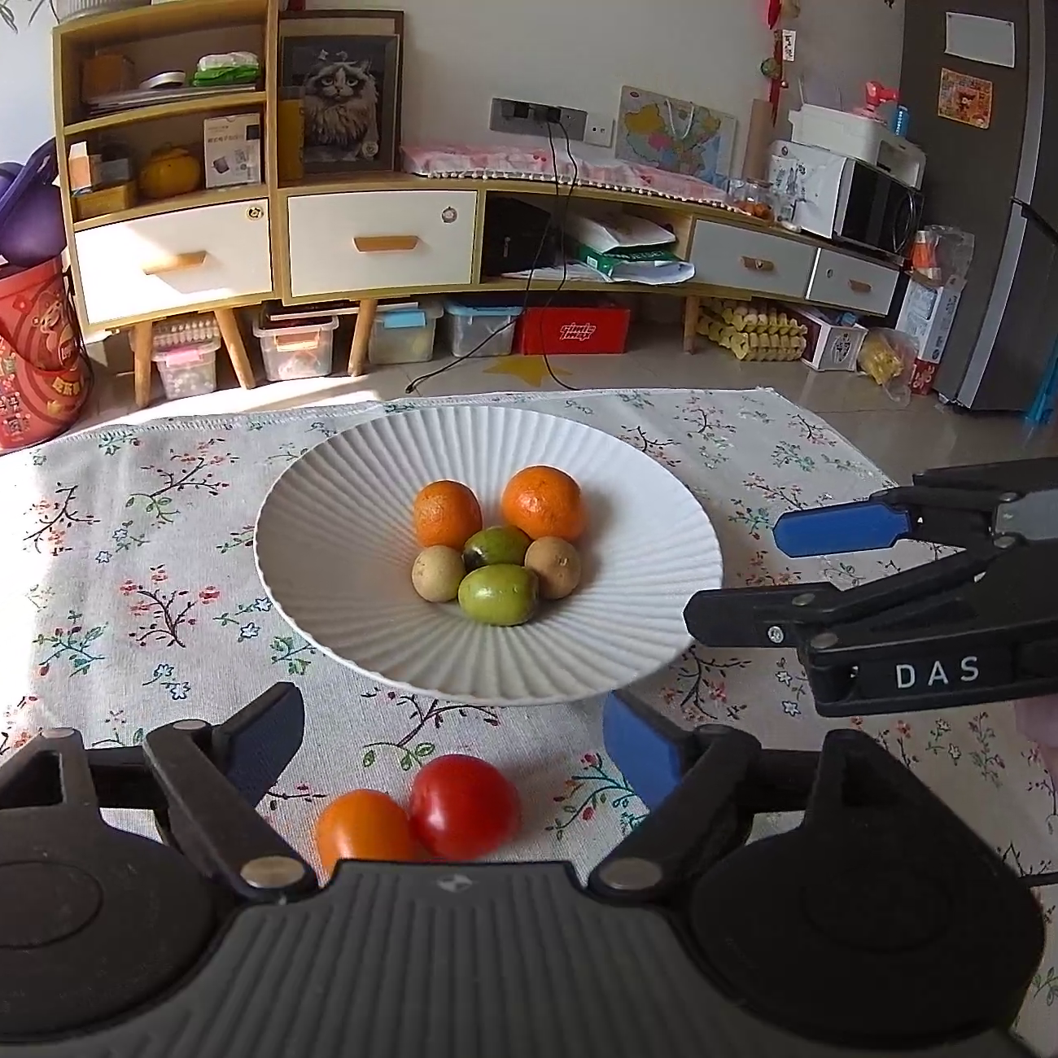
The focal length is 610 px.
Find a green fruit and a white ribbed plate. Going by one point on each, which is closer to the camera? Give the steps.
Green fruit: pixel (492, 592), depth ≈ 25.8 cm
White ribbed plate: pixel (334, 531), depth ≈ 28.8 cm
Compare the depths: 25.8 < 28.8
Answer: green fruit
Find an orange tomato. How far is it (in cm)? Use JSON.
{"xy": [360, 824], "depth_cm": 17.7}
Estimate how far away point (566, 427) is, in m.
0.346
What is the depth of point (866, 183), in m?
1.162
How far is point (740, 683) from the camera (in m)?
0.260
